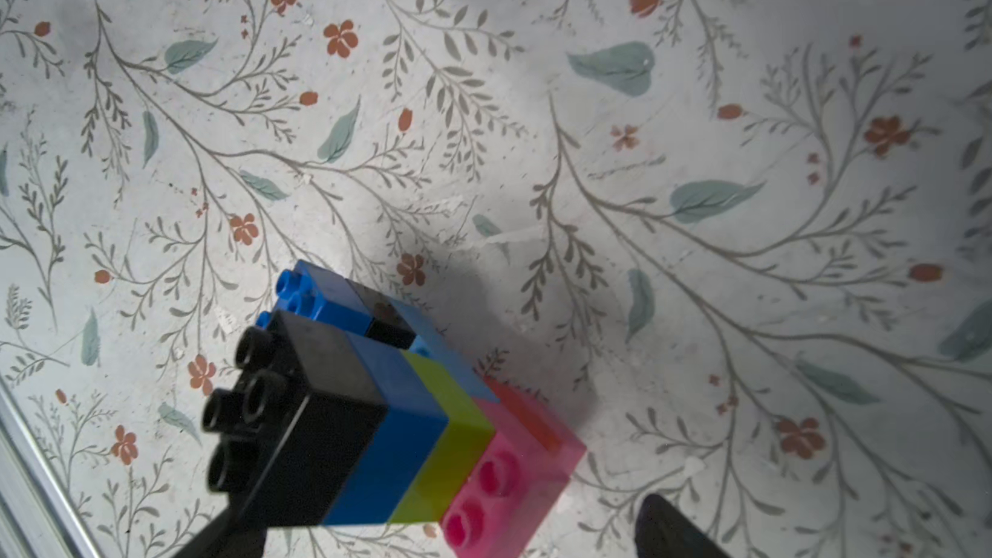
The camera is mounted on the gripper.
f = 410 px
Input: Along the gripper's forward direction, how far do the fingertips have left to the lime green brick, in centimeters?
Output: About 1.3cm.
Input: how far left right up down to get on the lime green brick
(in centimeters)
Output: It needs 0.1cm right and 0.6cm up.
